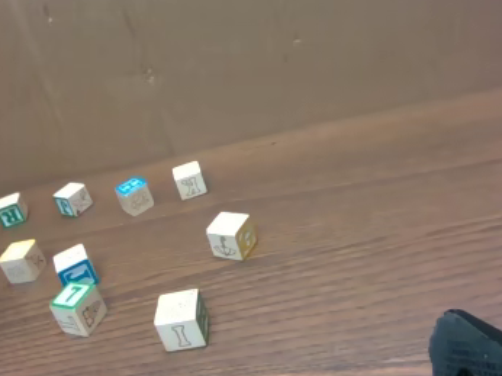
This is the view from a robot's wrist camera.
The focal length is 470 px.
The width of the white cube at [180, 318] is 0.038m.
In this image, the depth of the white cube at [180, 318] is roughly 0.326m.
